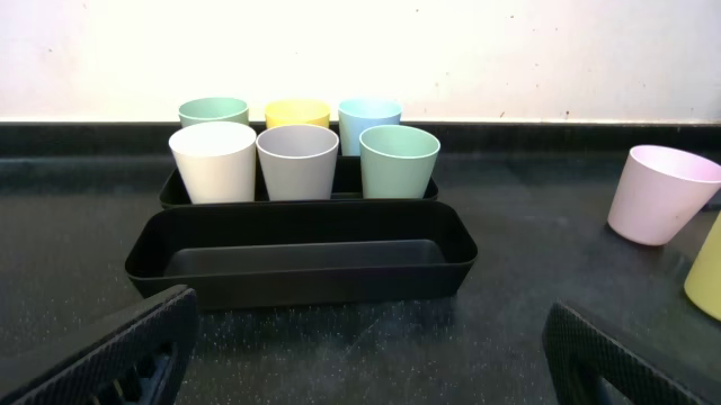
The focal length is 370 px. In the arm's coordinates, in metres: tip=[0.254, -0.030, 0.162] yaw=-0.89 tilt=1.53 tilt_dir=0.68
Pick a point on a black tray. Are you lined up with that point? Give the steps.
Black tray: pixel (300, 258)
Spot straight below the gripper: below the picture
Error right in the picture ≈ -0.053 m
Error up in the picture ≈ 0.189 m
Picture right, in the arm's axes = (cos(yaw), sin(yaw)) = (cos(-0.89), sin(-0.89)) = (0.629, -0.777)
Picture up, in the arm's axes = (-sin(yaw), cos(yaw)) = (0.777, 0.629)
Move = error right × picture right + error up × picture up = -0.053 × (0.629, -0.777) + 0.189 × (0.777, 0.629) = (0.114, 0.160) m
New position = tip + move = (0.254, -0.030) + (0.114, 0.160) = (0.368, 0.130) m
Distance to move = √(0.114² + 0.160²) = 0.196 m
Lined up (within 0.02 m)? 0.196 ≥ 0.02, so no
